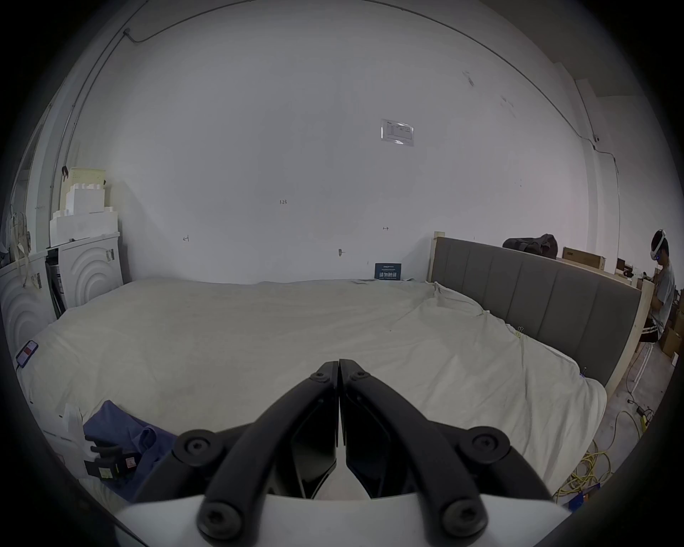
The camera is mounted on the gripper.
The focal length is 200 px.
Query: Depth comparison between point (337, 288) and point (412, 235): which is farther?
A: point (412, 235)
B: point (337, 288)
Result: A
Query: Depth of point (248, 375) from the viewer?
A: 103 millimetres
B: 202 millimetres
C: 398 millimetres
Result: C
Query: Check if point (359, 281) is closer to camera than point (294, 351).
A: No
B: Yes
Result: A
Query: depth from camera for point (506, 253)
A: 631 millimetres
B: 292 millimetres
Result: A
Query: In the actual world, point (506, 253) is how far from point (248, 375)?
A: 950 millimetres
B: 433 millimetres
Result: A
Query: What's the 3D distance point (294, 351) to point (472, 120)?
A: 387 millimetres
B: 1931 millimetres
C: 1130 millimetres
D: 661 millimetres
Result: B
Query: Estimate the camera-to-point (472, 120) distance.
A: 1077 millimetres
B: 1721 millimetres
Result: A
